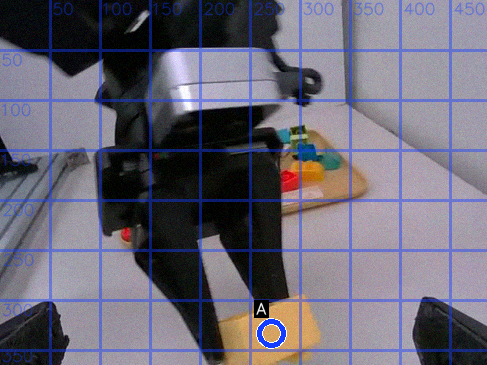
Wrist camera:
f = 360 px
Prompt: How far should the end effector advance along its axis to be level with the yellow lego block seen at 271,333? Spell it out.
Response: Three centimetres.

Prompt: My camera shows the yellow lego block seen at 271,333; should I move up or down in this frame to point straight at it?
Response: Down.

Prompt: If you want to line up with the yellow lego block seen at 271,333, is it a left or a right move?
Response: Right.

